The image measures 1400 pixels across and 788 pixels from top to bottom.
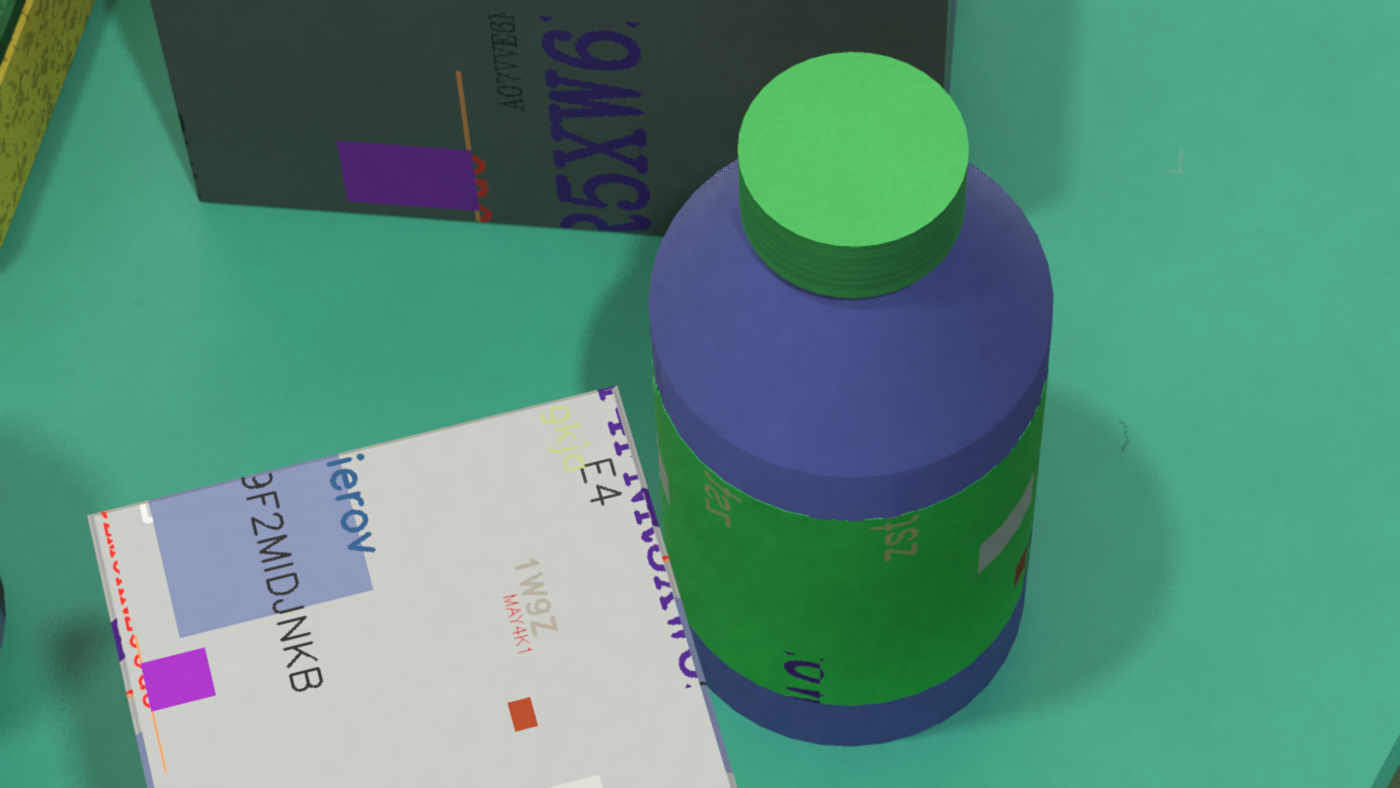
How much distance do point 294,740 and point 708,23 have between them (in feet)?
0.654

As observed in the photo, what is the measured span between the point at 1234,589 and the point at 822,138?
14.1 cm

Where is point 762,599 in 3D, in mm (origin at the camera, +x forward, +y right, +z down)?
(590, 9, 30)

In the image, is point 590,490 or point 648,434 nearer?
point 590,490

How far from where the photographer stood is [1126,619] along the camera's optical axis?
25.08 inches

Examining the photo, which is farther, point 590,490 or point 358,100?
point 358,100

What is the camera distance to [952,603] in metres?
0.594

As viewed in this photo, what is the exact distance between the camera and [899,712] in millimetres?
619

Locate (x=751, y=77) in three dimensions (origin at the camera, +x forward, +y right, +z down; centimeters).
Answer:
(62.9, 0.8, -4.9)

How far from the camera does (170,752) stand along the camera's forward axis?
0.447 metres

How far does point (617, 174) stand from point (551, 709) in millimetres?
220

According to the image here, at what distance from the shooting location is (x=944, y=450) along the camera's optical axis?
0.552 m

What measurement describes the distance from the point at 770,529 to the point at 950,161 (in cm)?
6.7

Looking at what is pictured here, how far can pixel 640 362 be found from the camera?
0.662m

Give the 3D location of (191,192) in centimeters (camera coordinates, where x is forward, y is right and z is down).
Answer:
(68.0, -8.4, -3.3)

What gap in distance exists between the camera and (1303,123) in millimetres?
681

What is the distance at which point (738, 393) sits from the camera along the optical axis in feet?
1.807

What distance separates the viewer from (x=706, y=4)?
2.012ft

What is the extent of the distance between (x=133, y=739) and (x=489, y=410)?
0.257 feet

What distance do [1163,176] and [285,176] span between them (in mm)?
145
